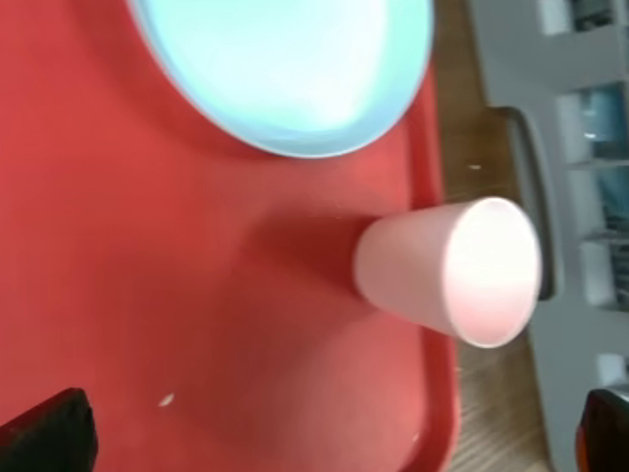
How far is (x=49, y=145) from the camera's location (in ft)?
0.805

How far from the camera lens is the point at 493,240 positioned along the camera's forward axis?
0.980 ft

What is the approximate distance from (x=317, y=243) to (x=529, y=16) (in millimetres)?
211

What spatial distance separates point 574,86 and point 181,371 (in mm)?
293

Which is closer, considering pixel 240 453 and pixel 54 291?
pixel 54 291

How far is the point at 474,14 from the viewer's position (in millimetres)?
390

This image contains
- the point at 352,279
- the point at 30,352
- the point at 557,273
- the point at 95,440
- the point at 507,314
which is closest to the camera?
the point at 95,440

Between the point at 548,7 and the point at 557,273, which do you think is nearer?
the point at 548,7

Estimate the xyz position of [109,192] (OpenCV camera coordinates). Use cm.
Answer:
(-9.3, -2.0, 26.0)

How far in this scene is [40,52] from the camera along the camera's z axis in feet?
0.794

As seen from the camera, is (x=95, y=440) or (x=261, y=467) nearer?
(x=95, y=440)

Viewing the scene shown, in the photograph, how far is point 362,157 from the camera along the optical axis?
338 mm

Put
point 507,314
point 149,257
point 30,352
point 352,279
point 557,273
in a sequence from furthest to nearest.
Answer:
point 557,273 → point 352,279 → point 507,314 → point 149,257 → point 30,352

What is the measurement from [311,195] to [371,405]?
0.136 m

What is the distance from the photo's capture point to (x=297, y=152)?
0.292m

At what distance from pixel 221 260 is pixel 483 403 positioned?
23.5cm

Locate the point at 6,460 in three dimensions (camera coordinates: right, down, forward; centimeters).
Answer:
(-3.9, 2.9, 7.4)

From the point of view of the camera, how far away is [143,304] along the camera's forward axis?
0.270 m

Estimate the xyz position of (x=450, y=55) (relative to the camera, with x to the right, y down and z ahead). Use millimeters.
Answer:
(94, -125, 379)

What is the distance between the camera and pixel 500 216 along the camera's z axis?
28.9 centimetres

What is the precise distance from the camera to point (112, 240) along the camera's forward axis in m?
0.261

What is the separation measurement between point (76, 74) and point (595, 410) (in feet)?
0.795

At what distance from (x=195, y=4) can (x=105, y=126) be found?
7.6cm
